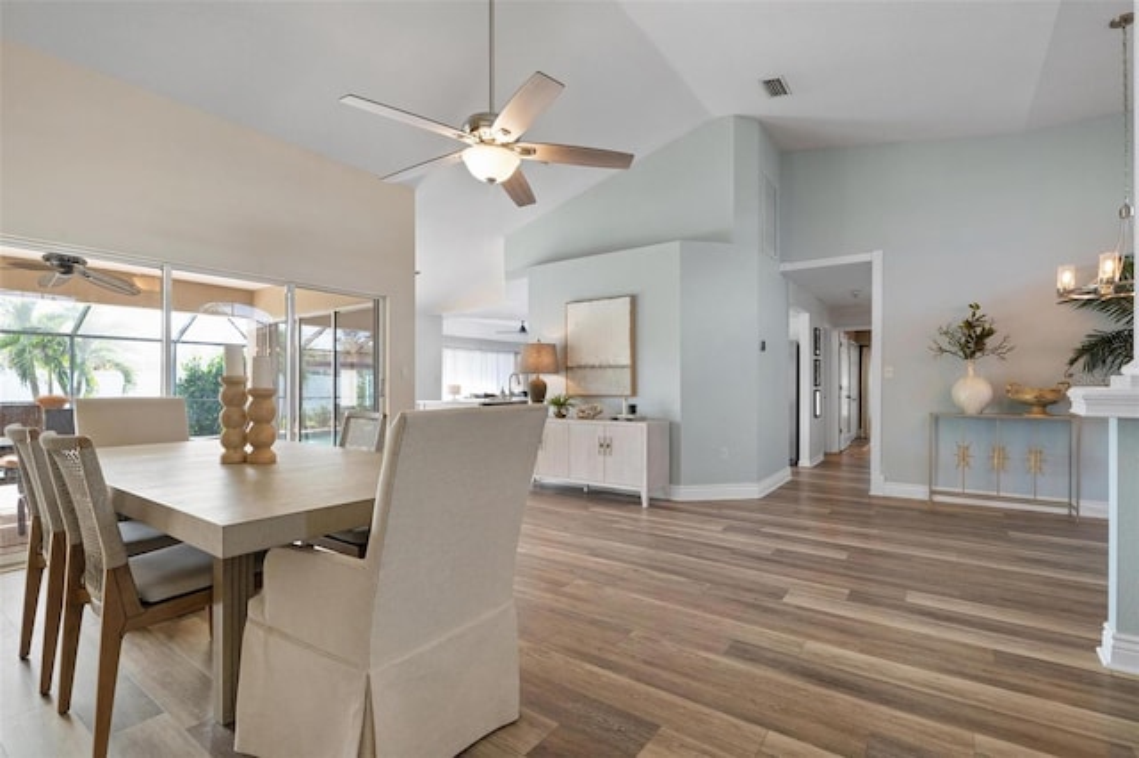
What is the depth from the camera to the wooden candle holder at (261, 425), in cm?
211.3
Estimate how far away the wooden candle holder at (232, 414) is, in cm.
213.7
